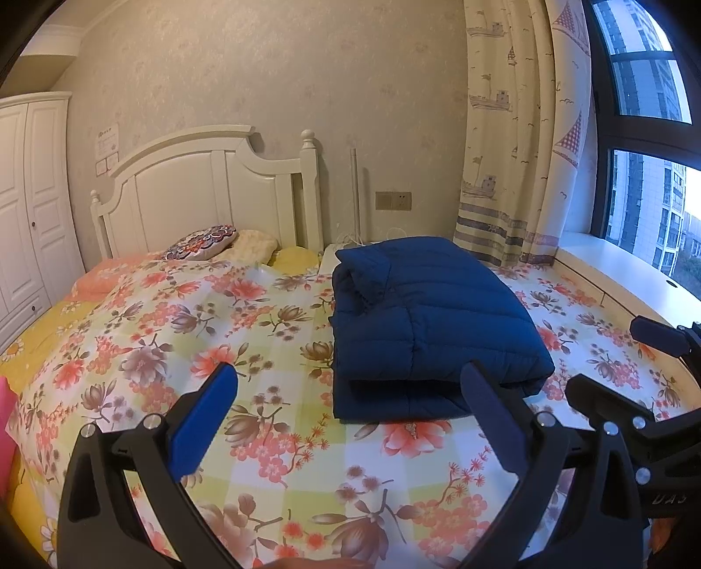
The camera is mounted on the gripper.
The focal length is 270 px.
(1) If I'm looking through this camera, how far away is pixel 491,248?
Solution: 0.972 m.
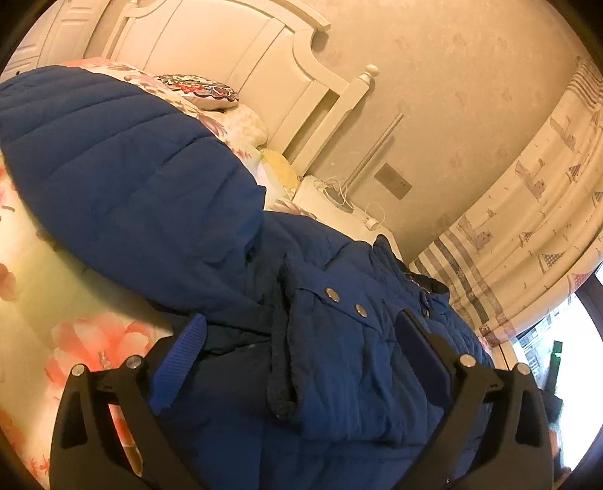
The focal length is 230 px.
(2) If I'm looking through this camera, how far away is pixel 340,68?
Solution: 0.767 m.
